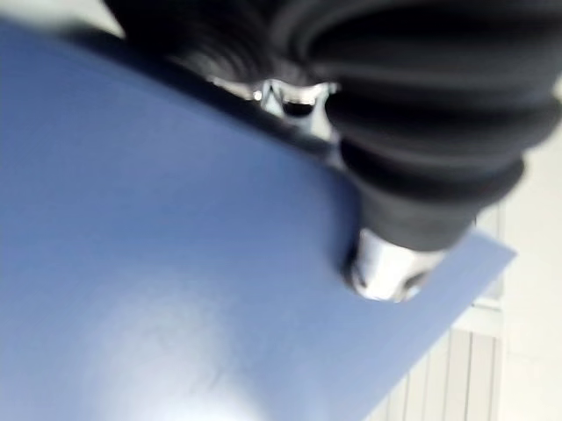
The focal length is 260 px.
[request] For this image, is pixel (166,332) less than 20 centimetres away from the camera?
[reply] Yes
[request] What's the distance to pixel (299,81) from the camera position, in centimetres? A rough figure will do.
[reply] ~7 centimetres
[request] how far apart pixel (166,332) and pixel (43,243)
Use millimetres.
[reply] ~48 millimetres
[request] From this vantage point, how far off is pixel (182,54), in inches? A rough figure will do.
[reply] ~3 inches
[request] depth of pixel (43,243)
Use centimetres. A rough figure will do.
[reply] ~7 centimetres
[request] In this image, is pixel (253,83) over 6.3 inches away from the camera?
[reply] No
